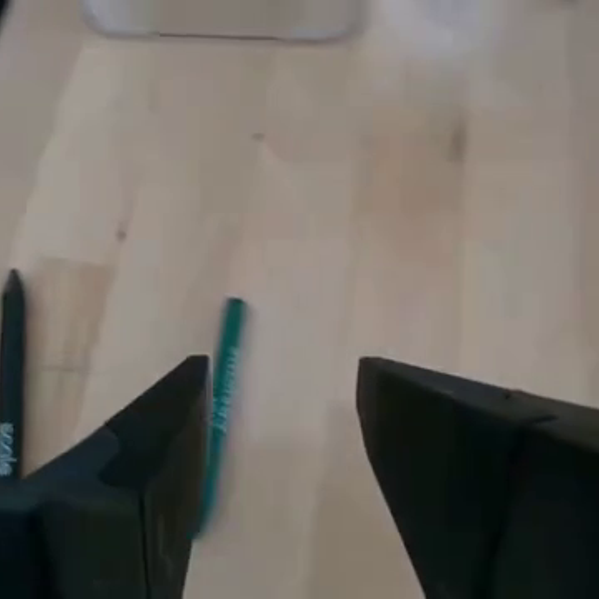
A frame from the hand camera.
- TCP lateral offset to the black pen (m): left: 0.103
- TCP to the black pen along tool axis (m): 0.111
